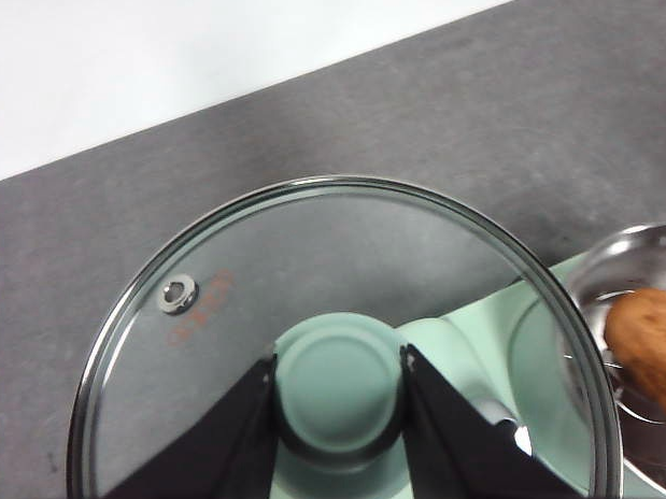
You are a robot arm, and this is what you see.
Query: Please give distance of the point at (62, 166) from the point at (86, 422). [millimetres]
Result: 413 millimeters
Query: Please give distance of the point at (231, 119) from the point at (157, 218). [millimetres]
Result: 131 millimeters
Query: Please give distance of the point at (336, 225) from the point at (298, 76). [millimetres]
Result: 203 millimeters
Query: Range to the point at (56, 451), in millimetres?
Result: 377 millimeters
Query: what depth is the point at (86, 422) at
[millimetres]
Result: 149 millimeters
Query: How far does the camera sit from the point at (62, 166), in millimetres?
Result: 489 millimeters
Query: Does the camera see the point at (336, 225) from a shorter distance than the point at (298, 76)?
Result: yes
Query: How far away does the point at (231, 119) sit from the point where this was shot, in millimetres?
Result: 510 millimeters
